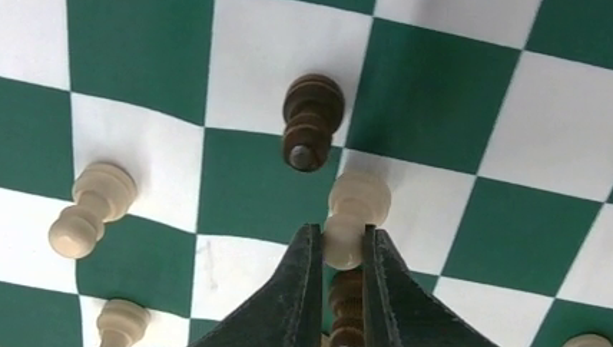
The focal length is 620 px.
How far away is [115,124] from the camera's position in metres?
0.170

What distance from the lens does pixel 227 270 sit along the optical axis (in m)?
0.194

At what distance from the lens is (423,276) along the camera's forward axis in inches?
7.34

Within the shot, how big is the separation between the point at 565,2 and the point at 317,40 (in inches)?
2.31

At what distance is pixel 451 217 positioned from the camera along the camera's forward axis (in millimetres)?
173

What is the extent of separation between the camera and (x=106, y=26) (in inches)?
6.10

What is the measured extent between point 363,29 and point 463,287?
3.44 inches

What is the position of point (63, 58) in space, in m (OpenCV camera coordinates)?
(-0.061, -0.029, 0.161)

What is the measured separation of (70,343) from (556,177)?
0.171m

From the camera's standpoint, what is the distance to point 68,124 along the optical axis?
6.78 inches

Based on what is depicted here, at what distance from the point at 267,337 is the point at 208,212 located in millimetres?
102

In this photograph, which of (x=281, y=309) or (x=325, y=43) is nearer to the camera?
(x=281, y=309)

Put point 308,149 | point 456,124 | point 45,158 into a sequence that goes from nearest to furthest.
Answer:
point 308,149, point 456,124, point 45,158

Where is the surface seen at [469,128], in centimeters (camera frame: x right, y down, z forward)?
(4.2, -1.2, 15.8)

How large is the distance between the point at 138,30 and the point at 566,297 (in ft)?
0.476

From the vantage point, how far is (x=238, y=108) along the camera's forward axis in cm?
16.2

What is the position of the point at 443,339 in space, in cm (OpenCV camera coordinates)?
(1.8, 2.2, 8.1)

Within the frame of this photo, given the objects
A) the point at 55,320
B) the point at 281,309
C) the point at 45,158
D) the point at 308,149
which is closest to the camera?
the point at 281,309

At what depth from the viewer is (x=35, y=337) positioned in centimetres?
22.2

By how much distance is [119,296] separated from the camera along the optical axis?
0.205m

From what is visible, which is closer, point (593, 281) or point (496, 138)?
point (496, 138)

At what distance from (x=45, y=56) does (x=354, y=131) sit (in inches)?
3.20

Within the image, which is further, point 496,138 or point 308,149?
point 496,138
